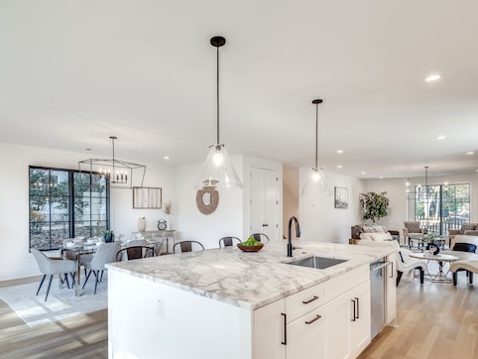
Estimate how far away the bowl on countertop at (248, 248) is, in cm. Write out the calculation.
Endpoints: (237, 246), (262, 247)
Real size ~ 27.8 cm
Size in the image = sqrt((262 - 237)**2 + (247 - 246)**2) = 25 px
Focal length ~ 290 px
Distance = focal length * real size / size in the image = 290 * 27.8 / 25 = 322.5 cm
